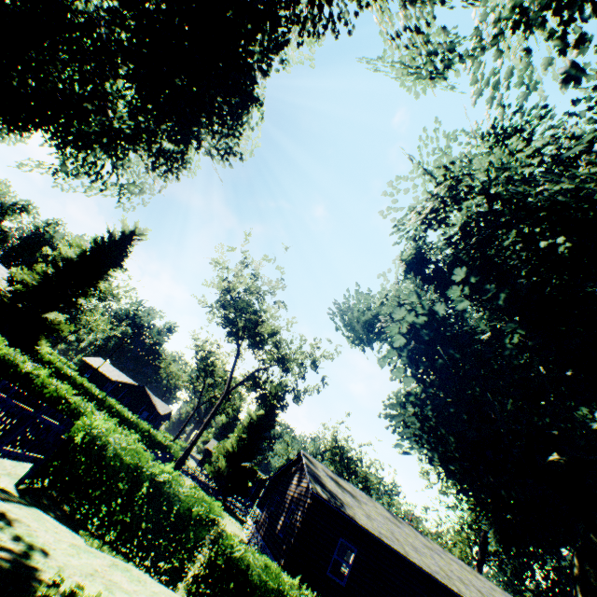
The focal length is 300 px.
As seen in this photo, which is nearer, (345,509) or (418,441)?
(418,441)

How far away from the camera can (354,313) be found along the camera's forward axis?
667 inches

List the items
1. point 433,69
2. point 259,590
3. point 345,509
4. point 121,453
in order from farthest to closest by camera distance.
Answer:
point 345,509 → point 433,69 → point 121,453 → point 259,590

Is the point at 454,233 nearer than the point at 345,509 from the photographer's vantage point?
Yes

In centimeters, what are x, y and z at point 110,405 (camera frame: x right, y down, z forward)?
(-2359, 1341, 3747)

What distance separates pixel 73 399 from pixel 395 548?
1741cm

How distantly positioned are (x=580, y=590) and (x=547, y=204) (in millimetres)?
14478

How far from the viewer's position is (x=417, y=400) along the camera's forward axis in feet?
39.9

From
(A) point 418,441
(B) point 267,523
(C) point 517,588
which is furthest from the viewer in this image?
(C) point 517,588

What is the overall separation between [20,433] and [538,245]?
18.9 m

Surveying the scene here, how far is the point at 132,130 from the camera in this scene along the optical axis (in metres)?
13.8

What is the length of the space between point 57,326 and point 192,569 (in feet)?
109

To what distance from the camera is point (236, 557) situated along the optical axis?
8.03m

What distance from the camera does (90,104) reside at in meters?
16.5

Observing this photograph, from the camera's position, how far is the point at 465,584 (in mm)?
16078

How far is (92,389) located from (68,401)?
1080 inches

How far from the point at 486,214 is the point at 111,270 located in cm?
3853

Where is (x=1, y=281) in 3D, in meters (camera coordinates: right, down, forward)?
(-31.82, -1.85, 31.97)

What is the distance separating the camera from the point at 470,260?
13477 mm

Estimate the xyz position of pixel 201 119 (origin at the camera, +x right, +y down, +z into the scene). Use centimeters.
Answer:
(-500, -926, 1547)

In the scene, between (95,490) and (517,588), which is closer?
(95,490)

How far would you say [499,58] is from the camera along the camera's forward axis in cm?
1005

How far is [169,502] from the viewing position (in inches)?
327
